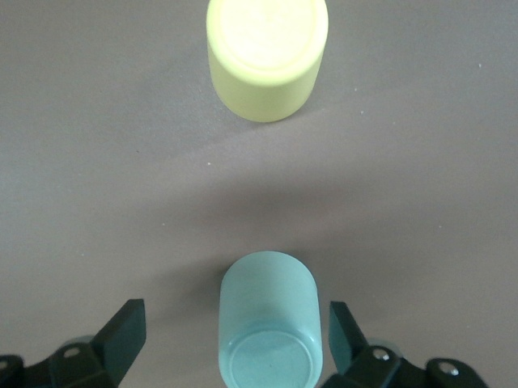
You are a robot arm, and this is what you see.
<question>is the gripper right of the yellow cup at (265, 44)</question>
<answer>No</answer>
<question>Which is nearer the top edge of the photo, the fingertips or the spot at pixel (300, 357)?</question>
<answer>The fingertips</answer>
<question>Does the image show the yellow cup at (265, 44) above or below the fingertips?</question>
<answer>Above</answer>
